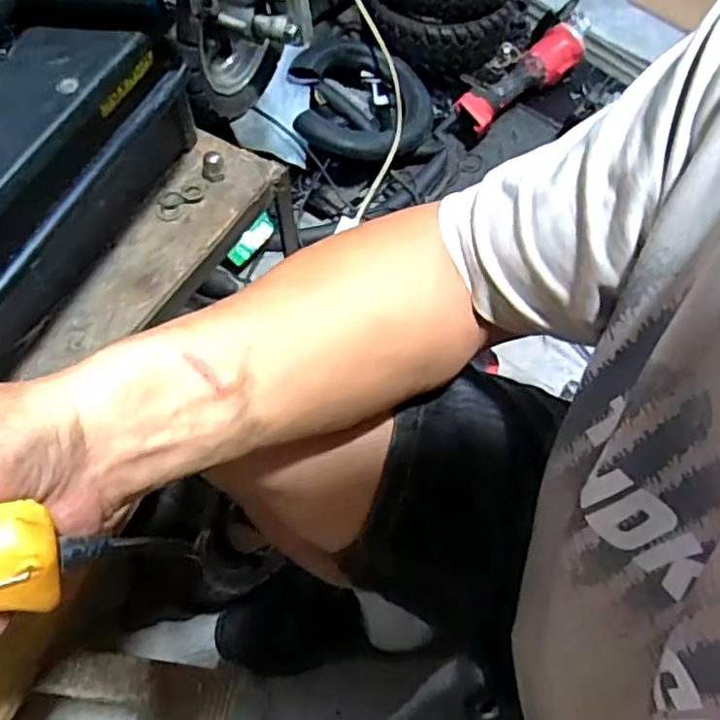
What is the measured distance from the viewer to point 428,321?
0.361m

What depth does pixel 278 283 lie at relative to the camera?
337 millimetres

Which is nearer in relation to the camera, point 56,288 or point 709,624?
point 709,624

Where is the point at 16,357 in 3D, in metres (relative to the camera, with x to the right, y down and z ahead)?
(-0.272, -0.002, 0.534)

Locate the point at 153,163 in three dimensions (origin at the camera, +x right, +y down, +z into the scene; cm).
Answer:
(-18.9, -18.0, 61.9)

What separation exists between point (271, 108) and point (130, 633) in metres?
0.775

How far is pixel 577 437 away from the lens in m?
0.369

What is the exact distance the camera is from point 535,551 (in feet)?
1.335

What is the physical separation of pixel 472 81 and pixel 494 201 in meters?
0.946

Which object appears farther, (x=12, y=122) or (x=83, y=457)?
(x=12, y=122)

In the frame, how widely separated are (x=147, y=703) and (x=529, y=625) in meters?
0.256

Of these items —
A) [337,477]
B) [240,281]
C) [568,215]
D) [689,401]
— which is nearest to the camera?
[689,401]

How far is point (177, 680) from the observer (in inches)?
18.06

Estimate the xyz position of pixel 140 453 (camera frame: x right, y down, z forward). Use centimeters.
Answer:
(-9.2, 3.9, 28.1)

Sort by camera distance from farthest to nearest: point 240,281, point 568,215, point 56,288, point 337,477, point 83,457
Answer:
point 240,281
point 56,288
point 337,477
point 568,215
point 83,457

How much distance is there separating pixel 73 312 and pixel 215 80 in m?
0.369

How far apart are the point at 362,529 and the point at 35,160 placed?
317 mm

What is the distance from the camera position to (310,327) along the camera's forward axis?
0.327 m

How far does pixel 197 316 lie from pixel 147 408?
0.181 feet

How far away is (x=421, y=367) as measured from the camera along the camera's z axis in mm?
367

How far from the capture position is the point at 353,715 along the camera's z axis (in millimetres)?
750

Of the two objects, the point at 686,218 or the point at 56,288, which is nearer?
the point at 686,218

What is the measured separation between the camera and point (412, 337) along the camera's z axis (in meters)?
0.353
